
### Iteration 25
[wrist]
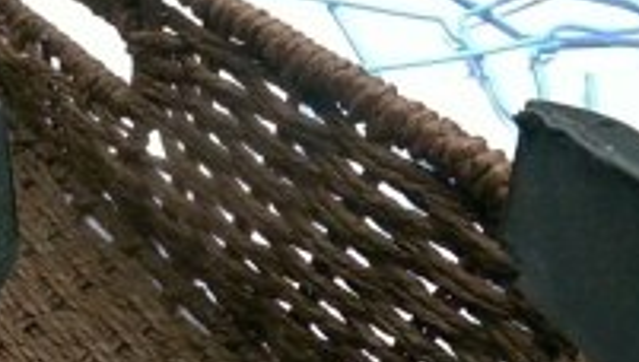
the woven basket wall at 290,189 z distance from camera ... 17.7 cm

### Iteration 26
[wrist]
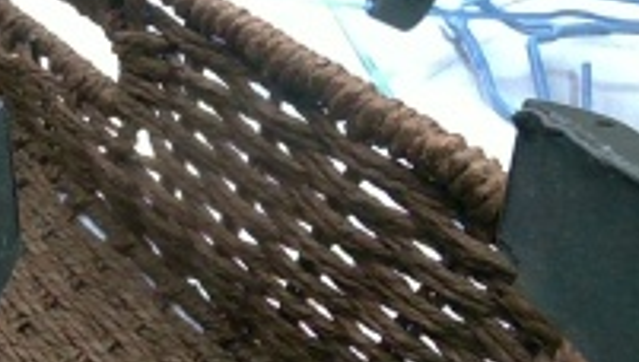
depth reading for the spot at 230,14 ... 16.6 cm
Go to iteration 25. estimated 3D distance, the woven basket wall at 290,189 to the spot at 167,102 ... 5.1 cm
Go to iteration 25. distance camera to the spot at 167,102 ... 20.1 cm

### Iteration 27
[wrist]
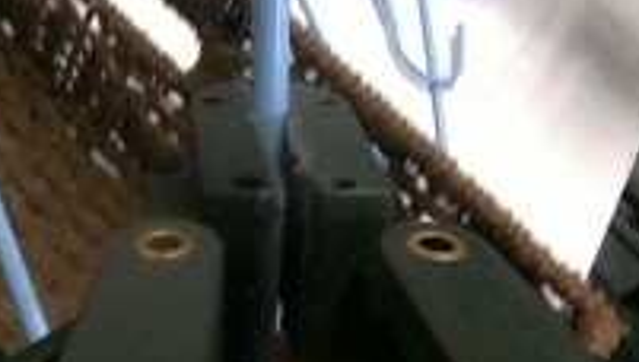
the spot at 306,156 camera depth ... 9.5 cm
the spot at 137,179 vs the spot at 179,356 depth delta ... 22.4 cm
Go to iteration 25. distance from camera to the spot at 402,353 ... 17.2 cm
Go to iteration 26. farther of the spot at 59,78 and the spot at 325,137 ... The spot at 59,78
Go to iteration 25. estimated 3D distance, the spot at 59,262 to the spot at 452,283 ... 14.7 cm
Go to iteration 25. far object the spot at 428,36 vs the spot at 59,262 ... The spot at 428,36
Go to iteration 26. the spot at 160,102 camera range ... 19.7 cm
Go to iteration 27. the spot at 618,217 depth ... 160.2 cm
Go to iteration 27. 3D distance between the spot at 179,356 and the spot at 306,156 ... 4.0 cm
